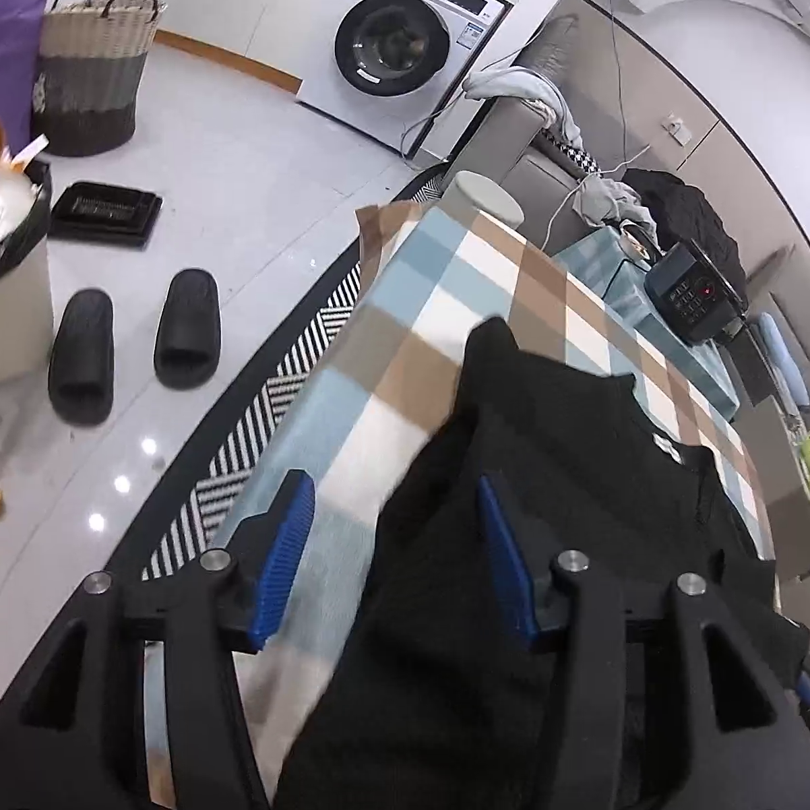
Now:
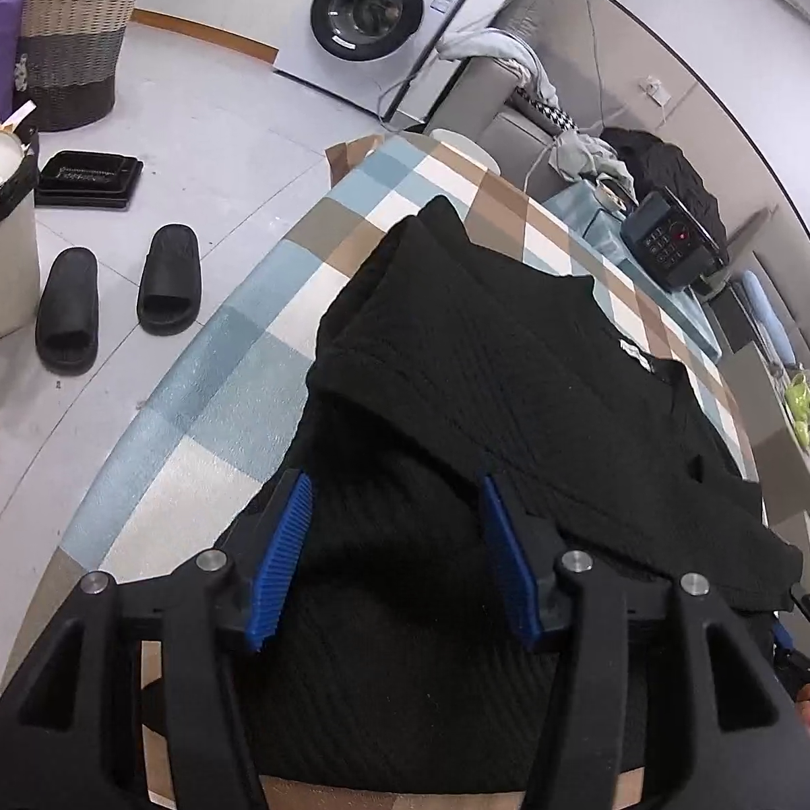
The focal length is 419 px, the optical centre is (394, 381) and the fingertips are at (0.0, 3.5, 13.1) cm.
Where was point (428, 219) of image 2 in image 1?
[485, 343]
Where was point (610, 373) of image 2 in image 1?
[645, 477]
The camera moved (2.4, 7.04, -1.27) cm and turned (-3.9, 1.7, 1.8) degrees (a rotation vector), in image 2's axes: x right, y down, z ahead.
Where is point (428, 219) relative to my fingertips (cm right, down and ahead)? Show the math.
In image 1: (485, 343)
Lens distortion: too large to triangulate
Depth by eye ≈ 28.4 cm
Right of the camera ≈ 2.4 cm
Down from the camera ≈ -11.6 cm
From the fingertips = (right, down, depth) - fingertips = (2.4, -11.6, 28.4) - (0.0, 3.5, 13.1) = (2.4, -15.1, 15.3) cm
Is that point where the fingertips would close? no
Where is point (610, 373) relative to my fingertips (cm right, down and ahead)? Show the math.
In image 1: (645, 477)
Lens distortion: too large to triangulate
Depth by eye ≈ 30.4 cm
Right of the camera ≈ 17.4 cm
Down from the camera ≈ -0.6 cm
From the fingertips = (right, down, depth) - fingertips = (17.4, -0.6, 30.4) - (0.0, 3.5, 13.1) = (17.4, -4.1, 17.3) cm
Is that point where the fingertips would close? no
